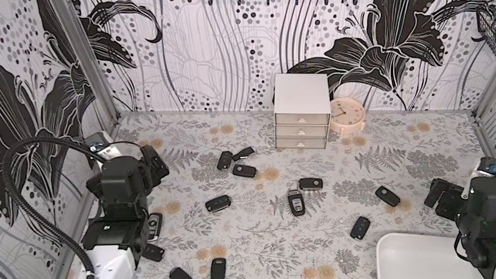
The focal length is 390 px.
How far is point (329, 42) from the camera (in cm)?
108.5
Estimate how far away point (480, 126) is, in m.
1.263
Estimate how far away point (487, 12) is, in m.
1.010
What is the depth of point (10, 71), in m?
0.791
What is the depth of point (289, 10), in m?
1.007
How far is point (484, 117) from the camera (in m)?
1.254
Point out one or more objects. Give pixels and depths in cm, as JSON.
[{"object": "black key with buttons", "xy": [223, 201], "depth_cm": 101.9}, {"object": "black upright key", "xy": [218, 264], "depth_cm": 90.3}, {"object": "white mini drawer cabinet", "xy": [302, 100], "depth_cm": 106.9}, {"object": "pink round alarm clock", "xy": [346, 113], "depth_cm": 119.8}]
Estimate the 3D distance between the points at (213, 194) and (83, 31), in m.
0.556
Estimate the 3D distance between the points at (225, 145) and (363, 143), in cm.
41.4
